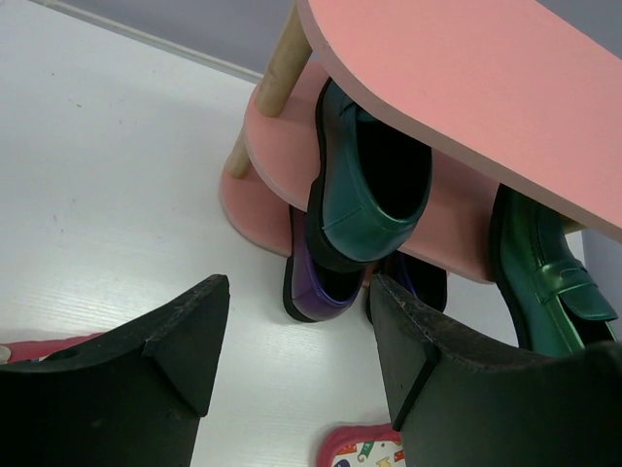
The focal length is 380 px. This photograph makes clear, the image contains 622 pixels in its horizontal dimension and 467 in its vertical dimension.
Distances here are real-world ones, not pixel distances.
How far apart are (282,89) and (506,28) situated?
18.6cm

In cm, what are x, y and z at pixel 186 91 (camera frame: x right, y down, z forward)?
(-19.2, -22.0, 56.7)

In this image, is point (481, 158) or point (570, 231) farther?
point (570, 231)

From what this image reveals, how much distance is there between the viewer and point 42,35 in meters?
0.51

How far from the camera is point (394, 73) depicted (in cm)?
23.1

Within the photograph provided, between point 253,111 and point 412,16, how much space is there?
0.597 feet

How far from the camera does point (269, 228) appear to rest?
0.53m

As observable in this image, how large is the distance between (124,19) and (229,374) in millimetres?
530

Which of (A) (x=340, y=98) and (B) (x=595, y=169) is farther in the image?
(A) (x=340, y=98)

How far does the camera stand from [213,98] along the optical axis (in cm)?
58.1

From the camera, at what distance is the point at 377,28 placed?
9.30 inches

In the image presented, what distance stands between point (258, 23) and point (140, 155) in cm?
25.1

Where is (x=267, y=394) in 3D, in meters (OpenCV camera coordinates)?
(-0.061, 0.204, 0.498)

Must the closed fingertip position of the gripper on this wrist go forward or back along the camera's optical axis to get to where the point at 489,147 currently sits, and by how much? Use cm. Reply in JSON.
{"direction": "forward", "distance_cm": 9.7}

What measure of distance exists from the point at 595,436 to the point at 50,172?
1.878ft

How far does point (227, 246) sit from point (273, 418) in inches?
9.30

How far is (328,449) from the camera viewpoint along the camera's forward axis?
19.14 inches

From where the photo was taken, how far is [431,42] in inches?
9.88

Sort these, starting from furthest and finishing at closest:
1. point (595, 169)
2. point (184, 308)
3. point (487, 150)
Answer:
point (595, 169) > point (487, 150) > point (184, 308)

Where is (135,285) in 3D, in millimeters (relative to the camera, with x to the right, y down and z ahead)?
(-223, 58, 474)

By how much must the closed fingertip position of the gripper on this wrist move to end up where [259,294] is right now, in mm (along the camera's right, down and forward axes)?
(-69, 61, 379)

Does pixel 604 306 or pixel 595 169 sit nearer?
pixel 595 169

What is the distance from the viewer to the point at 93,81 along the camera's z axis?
1.707 feet

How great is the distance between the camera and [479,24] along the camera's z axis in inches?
10.84

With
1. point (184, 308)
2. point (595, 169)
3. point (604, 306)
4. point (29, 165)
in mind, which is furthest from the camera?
point (29, 165)

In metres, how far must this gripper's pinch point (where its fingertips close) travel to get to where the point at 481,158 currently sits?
0.17

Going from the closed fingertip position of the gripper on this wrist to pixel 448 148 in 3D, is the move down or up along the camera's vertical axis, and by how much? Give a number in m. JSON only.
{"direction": "up", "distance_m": 0.075}
